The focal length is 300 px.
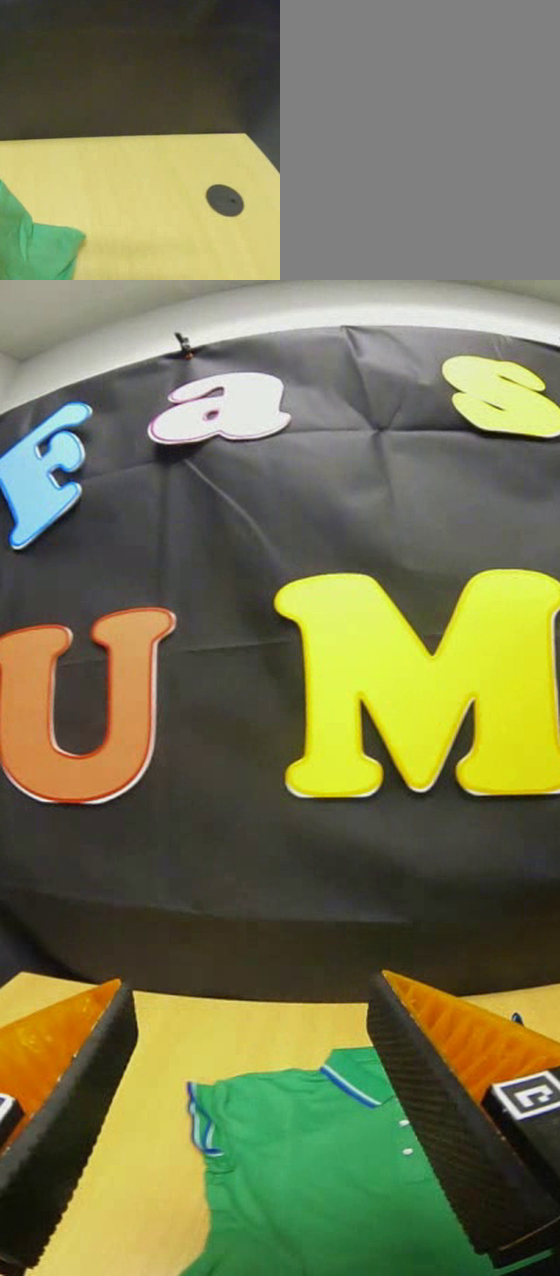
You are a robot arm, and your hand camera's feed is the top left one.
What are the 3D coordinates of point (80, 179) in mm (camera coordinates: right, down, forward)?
(-70, 52, 331)

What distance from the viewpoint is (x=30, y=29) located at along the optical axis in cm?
26.1

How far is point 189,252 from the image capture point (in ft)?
0.914

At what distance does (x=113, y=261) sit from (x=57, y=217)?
0.258 ft

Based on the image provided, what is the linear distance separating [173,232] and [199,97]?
20.6 centimetres

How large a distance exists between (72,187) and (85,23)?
0.202 meters

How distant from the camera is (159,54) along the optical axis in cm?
33.3

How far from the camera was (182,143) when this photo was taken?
44.5 centimetres

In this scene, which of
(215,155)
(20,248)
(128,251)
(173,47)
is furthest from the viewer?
(215,155)

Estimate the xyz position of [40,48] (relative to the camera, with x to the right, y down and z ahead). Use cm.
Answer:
(-9.4, -11.1, 28.0)

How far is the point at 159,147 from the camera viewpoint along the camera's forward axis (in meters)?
0.423

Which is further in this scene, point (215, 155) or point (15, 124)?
point (215, 155)

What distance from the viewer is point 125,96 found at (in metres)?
0.366

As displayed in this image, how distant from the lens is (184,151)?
1.411ft

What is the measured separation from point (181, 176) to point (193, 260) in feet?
0.436

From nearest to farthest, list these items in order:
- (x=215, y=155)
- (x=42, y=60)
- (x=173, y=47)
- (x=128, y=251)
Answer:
(x=128, y=251)
(x=42, y=60)
(x=173, y=47)
(x=215, y=155)

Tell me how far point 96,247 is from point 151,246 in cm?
5.7

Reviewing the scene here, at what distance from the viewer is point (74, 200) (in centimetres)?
30.1

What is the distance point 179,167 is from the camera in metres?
0.394

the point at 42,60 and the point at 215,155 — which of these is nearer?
the point at 42,60

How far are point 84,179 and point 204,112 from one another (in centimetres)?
21.7

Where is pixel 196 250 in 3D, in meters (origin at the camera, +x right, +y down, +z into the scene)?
(0.071, 0.120, 0.283)

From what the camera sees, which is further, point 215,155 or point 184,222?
point 215,155
